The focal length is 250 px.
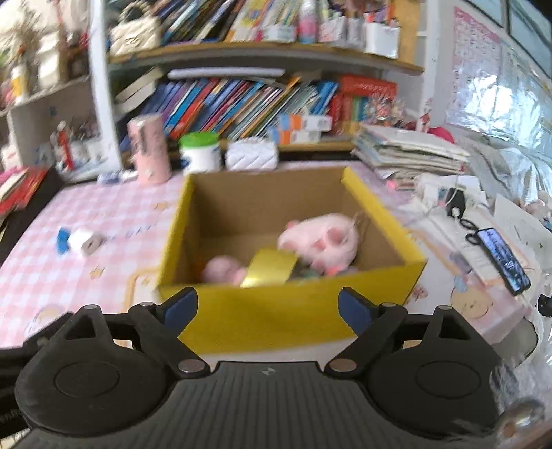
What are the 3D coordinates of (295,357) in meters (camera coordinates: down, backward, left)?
(0.143, -0.263, -0.034)

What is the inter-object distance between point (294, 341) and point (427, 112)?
84.1 cm

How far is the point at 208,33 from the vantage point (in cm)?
54.6

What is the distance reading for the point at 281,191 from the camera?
1.301ft

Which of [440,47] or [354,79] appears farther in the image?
[440,47]

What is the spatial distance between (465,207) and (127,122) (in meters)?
0.921

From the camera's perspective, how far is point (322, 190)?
403 millimetres

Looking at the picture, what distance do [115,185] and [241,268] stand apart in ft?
1.665

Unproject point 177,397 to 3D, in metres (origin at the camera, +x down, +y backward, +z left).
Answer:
(0.034, -0.042, 0.018)

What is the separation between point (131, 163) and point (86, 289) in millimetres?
439

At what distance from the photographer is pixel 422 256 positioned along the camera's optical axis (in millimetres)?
218

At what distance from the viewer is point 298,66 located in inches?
27.65

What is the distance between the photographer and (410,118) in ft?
2.427

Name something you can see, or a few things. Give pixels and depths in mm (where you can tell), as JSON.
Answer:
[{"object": "yellow cardboard box", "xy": [289, 310], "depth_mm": 219}, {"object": "yellow card", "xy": [269, 271], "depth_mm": 260}, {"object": "pink plush toy", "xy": [321, 237], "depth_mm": 335}, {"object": "phone", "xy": [504, 256]}, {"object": "white charger cube", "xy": [84, 240], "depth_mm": 376}, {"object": "smaller pink toy", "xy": [224, 268], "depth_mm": 293}]

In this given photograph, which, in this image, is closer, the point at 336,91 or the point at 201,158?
the point at 201,158

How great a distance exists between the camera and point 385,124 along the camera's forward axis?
733 mm

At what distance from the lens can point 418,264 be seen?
8.33 inches

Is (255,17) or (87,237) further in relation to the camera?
(255,17)
